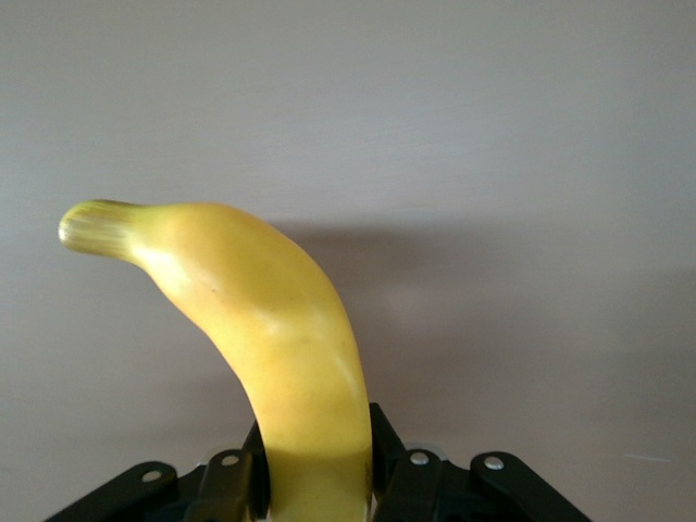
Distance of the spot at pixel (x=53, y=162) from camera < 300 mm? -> yes
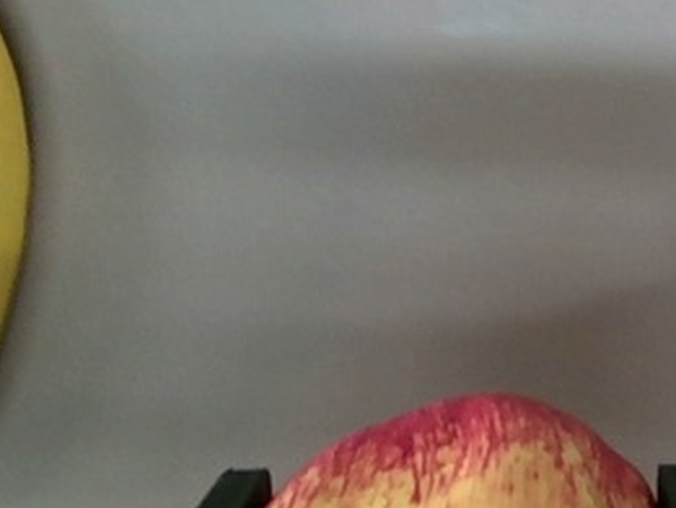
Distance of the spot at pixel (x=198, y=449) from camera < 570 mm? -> yes
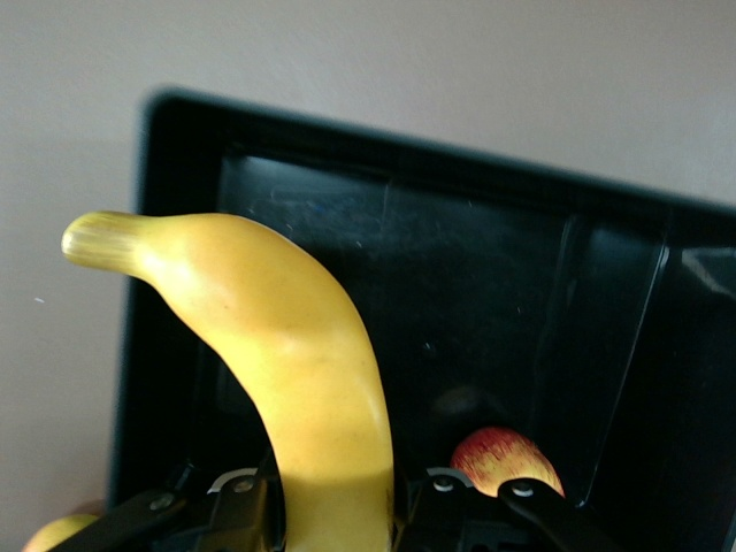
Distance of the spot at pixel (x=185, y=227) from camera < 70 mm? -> no
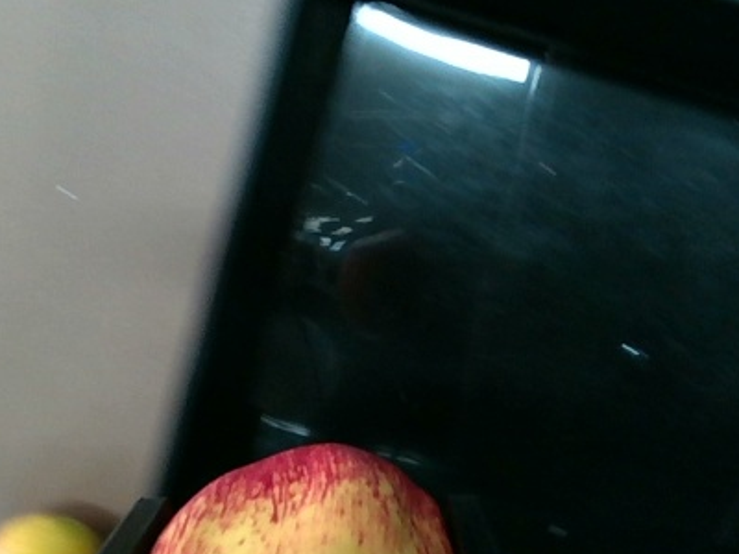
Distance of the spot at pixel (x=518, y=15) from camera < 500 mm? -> yes
